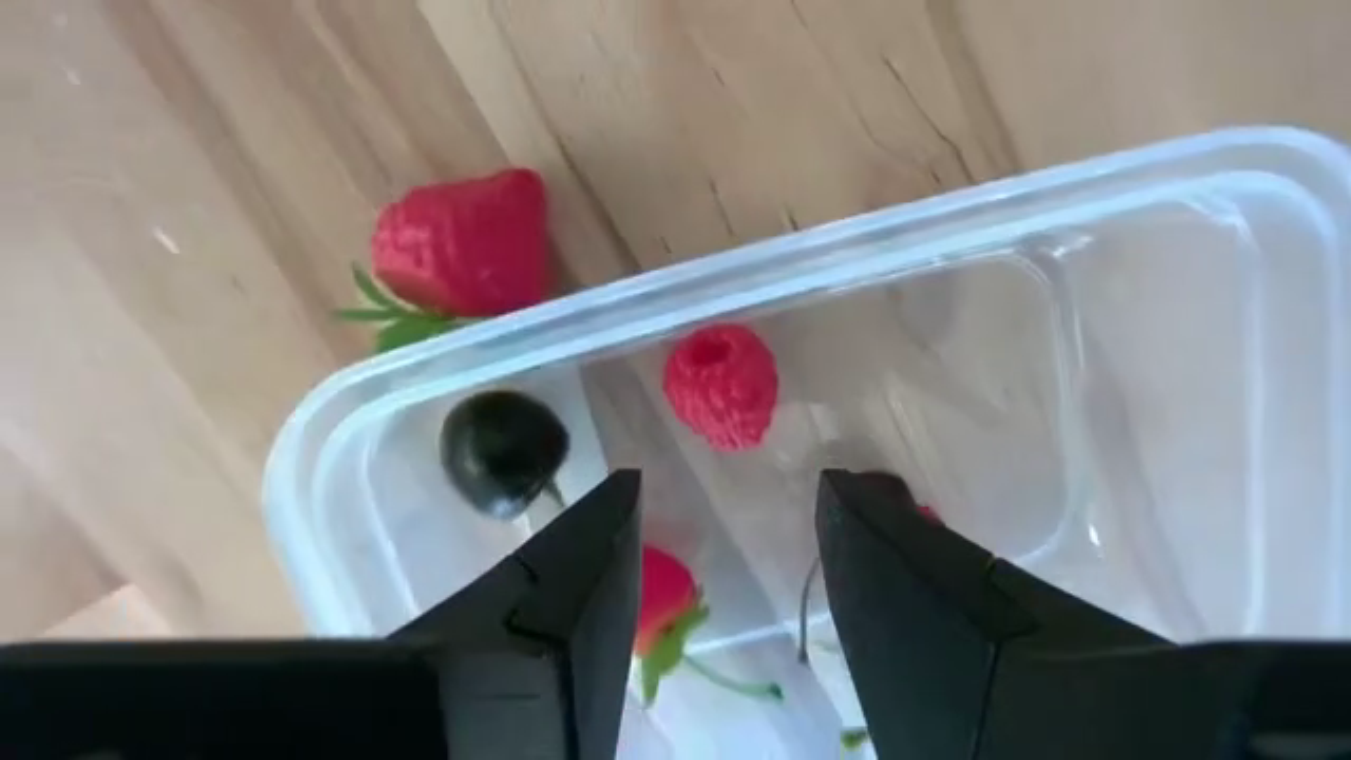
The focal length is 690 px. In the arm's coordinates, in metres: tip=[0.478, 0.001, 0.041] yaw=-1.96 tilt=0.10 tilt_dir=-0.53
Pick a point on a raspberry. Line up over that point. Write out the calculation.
Raspberry: pixel (720, 389)
Going straight down, the gripper lands at: (731, 452)
Gap right in the picture ≈ -0.002 m
Gap up in the picture ≈ 0.013 m
Picture right, in the arm's axes = (cos(yaw), sin(yaw)) = (cos(-1.96), sin(-1.96)) = (-0.379, -0.925)
Picture up, in the arm's axes = (-sin(yaw), cos(yaw)) = (0.925, -0.379)
Move = gap right × picture right + gap up × picture up = -0.002 × (-0.379, -0.925) + 0.013 × (0.925, -0.379) = (0.013, -0.003) m
New position = tip + move = (0.478, 0.001) + (0.013, -0.003) = (0.491, -0.002) m
Distance to move = √(0.013² + (-0.003)²) = 0.013 m
Already lined up (within 0.02 m)? 0.013 < 0.02, so yes
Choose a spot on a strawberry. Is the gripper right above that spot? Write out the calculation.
Strawberry: pixel (663, 598)
Going straight down, the gripper lands at: (731, 452)
Gap right in the picture ≈ -0.014 m
Gap up in the picture ≈ -0.037 m
Picture right, in the arm's axes = (cos(yaw), sin(yaw)) = (cos(-1.96), sin(-1.96)) = (-0.379, -0.925)
Picture up, in the arm's axes = (-sin(yaw), cos(yaw)) = (0.925, -0.379)
Move = gap right × picture right + gap up × picture up = -0.014 × (-0.379, -0.925) + (-0.037) × (0.925, -0.379) = (-0.029, 0.027) m
New position = tip + move = (0.478, 0.001) + (-0.029, 0.027) = (0.449, 0.028) m
Distance to move = √((-0.029)² + 0.027²) = 0.040 m
Lined up (within 0.02 m)? 0.040 ≥ 0.02, so no
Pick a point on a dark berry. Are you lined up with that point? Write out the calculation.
Dark berry: pixel (503, 448)
Going straight down, the gripper lands at: (731, 452)
Gap right in the picture ≈ -0.043 m
Gap up in the picture ≈ 0.003 m
Picture right, in the arm's axes = (cos(yaw), sin(yaw)) = (cos(-1.96), sin(-1.96)) = (-0.379, -0.925)
Picture up, in the arm's axes = (-sin(yaw), cos(yaw)) = (0.925, -0.379)
Move = gap right × picture right + gap up × picture up = -0.043 × (-0.379, -0.925) + 0.003 × (0.925, -0.379) = (0.019, 0.039) m
New position = tip + move = (0.478, 0.001) + (0.019, 0.039) = (0.497, 0.040) m
Distance to move = √(0.019² + 0.039²) = 0.043 m
Lined up (within 0.02 m)? 0.043 ≥ 0.02, so no
